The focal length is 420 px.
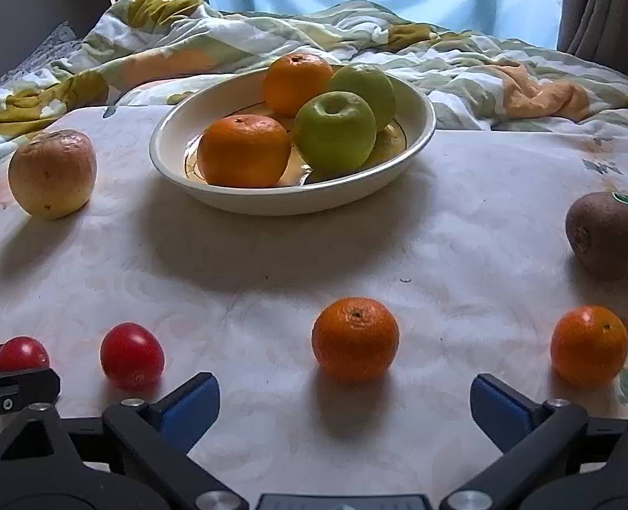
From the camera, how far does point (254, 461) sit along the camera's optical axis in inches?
6.05

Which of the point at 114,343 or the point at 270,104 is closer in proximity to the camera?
the point at 114,343

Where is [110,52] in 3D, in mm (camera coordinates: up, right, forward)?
(569, -575, 1006)

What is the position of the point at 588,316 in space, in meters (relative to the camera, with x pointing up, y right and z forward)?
(-0.025, 0.116, 0.154)

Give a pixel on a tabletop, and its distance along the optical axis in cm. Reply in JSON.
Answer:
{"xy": [451, 245], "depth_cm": 22.9}

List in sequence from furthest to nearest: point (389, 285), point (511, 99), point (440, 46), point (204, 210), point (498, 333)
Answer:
1. point (440, 46)
2. point (511, 99)
3. point (204, 210)
4. point (389, 285)
5. point (498, 333)

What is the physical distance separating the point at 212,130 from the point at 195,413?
0.181 m

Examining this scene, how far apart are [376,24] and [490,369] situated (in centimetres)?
110.2

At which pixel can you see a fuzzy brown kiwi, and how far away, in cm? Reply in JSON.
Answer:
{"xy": [611, 234], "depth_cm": 18.3}

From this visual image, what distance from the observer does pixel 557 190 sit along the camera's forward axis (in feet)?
0.847

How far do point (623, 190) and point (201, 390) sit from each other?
30.8 cm

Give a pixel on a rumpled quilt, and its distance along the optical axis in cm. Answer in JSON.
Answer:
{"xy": [250, 33], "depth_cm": 89.8}

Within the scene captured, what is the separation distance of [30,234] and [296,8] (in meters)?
1.483

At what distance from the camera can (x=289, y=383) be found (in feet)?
0.585

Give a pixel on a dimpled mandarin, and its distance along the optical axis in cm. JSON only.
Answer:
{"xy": [355, 337], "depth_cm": 16.4}

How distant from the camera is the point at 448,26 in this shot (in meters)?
1.296

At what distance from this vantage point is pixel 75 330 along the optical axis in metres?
0.209

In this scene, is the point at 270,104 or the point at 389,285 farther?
the point at 270,104

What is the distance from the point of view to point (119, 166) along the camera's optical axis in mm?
325

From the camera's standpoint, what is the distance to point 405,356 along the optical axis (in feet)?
0.600

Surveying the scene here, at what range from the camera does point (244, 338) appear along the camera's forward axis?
0.648 feet

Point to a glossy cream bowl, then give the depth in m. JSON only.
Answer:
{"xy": [405, 153], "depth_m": 0.237}
